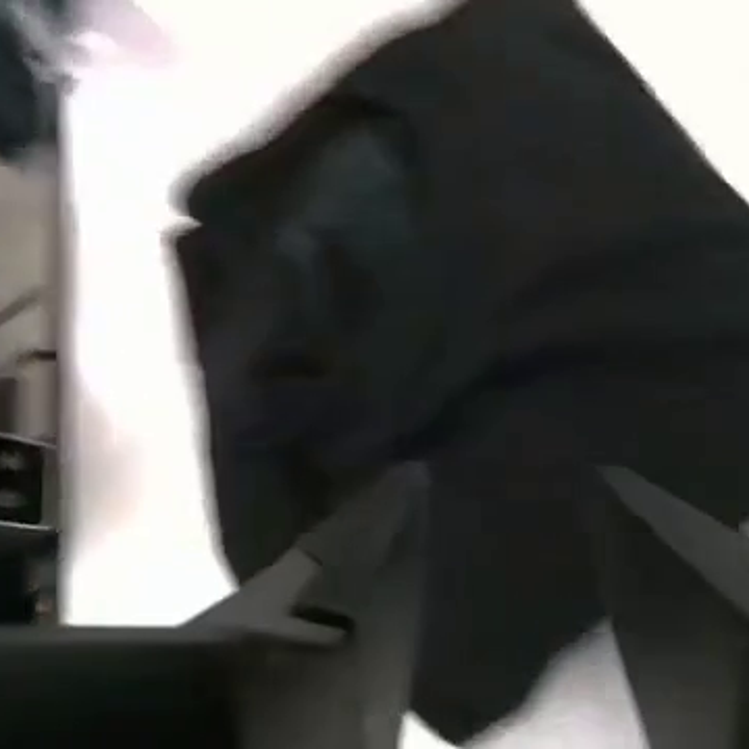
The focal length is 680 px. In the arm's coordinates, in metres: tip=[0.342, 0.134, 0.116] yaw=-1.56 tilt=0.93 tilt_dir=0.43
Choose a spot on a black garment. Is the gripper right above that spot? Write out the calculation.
Black garment: at (502, 300)
Going straight down, the gripper lands at: (661, 593)
Gap right in the picture ≈ -0.030 m
Gap up in the picture ≈ 0.089 m
Picture right, in the arm's axes = (cos(yaw), sin(yaw)) = (cos(-1.56), sin(-1.56)) = (0.011, -1.000)
Picture up, in the arm's axes = (-sin(yaw), cos(yaw)) = (1.000, 0.011)
Move = gap right × picture right + gap up × picture up = -0.030 × (0.011, -1.000) + 0.089 × (1.000, 0.011) = (0.089, 0.031) m
New position = tip + move = (0.342, 0.134) + (0.089, 0.031) = (0.431, 0.165) m
Distance to move = √(0.089² + 0.031²) = 0.094 m
Lined up (within 0.02 m)? 0.094 ≥ 0.02, so no
